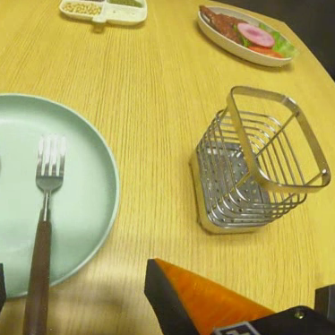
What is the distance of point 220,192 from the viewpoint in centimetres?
24.2

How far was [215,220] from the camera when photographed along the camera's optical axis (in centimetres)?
24.4

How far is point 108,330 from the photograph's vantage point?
18.8 cm

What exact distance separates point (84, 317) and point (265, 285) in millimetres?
161

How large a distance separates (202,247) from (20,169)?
0.180m

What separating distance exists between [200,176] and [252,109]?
0.535 ft

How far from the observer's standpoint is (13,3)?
43.6 cm

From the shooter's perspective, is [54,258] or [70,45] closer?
[54,258]

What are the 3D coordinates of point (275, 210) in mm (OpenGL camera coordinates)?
(92, -40, -232)

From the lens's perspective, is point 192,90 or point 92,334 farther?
point 192,90

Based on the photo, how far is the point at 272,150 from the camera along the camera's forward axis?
0.337 meters

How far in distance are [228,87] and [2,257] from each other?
0.358 meters

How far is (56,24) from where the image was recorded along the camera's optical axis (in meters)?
0.411

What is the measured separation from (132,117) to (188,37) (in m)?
0.261

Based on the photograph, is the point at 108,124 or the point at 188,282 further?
the point at 108,124

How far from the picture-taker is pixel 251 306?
0.106 meters

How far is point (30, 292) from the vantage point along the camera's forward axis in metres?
0.155

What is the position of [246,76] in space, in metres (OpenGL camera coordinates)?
(0.131, 0.154, -0.428)

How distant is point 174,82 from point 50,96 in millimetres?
160

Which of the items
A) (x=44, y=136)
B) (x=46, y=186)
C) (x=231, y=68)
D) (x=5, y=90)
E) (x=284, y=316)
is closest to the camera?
(x=284, y=316)

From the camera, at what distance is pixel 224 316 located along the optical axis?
3.94 inches

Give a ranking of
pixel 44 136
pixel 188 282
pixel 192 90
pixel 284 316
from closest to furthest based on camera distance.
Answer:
pixel 284 316 → pixel 188 282 → pixel 44 136 → pixel 192 90

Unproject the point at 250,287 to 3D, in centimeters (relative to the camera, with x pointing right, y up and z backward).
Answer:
(8.2, -12.0, -23.8)
